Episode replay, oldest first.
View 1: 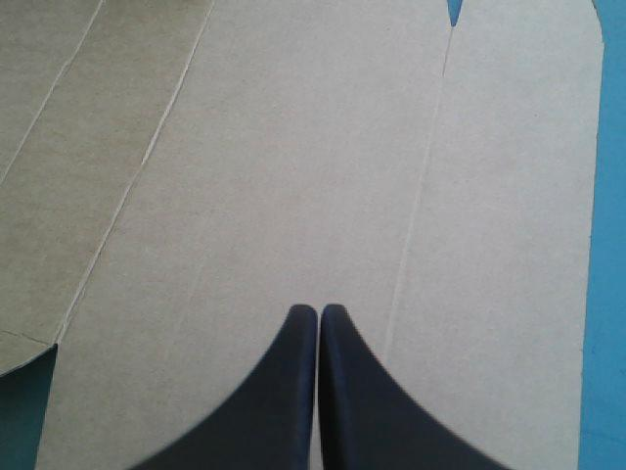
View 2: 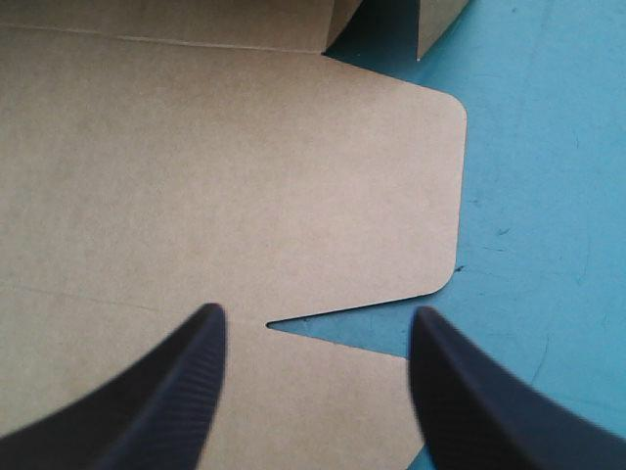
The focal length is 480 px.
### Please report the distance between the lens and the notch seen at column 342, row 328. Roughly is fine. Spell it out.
twenty-six centimetres

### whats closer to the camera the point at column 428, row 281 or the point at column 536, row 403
the point at column 536, row 403

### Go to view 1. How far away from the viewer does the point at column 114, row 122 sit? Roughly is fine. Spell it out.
thirty-four centimetres

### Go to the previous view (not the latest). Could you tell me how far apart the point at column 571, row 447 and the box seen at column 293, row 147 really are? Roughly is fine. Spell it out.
twenty-three centimetres

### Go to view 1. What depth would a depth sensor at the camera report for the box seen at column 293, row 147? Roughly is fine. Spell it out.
thirty-two centimetres

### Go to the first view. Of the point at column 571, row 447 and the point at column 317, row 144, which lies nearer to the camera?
the point at column 571, row 447

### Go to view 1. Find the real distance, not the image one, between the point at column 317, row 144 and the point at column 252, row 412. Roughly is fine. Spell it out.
twenty-six centimetres

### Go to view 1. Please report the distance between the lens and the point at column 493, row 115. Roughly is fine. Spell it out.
thirty-two centimetres

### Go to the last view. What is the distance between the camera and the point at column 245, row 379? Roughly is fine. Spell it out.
twenty-five centimetres

